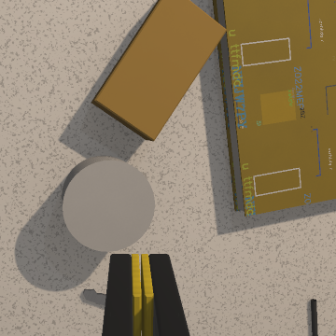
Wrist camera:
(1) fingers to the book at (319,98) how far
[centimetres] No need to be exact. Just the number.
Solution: 18
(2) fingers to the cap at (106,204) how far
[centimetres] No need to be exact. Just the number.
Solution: 9
